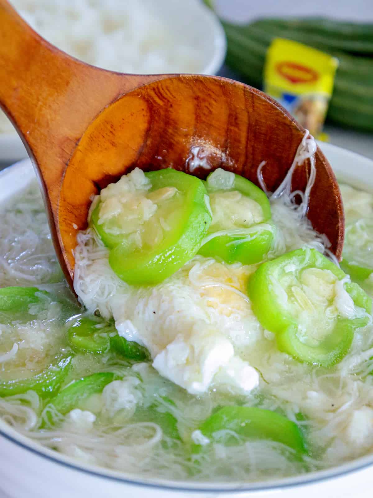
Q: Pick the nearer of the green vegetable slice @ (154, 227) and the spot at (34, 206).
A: the green vegetable slice @ (154, 227)
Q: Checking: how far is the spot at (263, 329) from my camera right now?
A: 31.9 cm
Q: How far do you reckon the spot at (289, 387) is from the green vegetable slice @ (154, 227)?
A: 7.9 cm
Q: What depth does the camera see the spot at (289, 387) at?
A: 30.9 cm
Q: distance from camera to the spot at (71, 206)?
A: 33.2 cm
